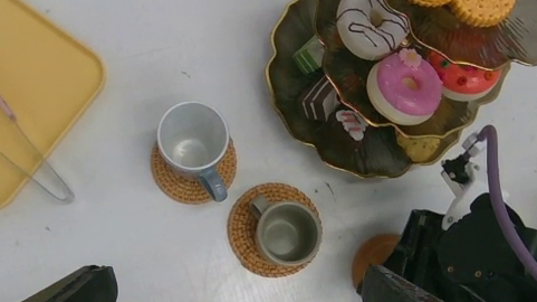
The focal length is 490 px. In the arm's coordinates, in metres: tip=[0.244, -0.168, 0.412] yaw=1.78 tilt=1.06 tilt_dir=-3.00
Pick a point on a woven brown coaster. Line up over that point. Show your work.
Woven brown coaster: pixel (278, 192)
Where the gripper would land: (196, 296)
Offset right in the image ≈ 0.091 m
Offset up in the image ≈ 0.118 m
Image right, in the arm's axes = (cos(yaw), sin(yaw)) = (cos(1.78), sin(1.78)) = (-0.208, 0.978)
Image up, in the arm's axes = (-sin(yaw), cos(yaw)) = (-0.978, -0.208)
Move = offset right × image right + offset up × image up = 0.091 × (-0.208, 0.978) + 0.118 × (-0.978, -0.208) = (-0.134, 0.064) m
New position = tip + move = (0.244, -0.168) + (-0.134, 0.064) = (0.110, -0.104) m
Distance to move = √((-0.134)² + 0.064²) = 0.148 m
Lined up before moving (within 0.02 m)? 0.148 ≥ 0.02, so no
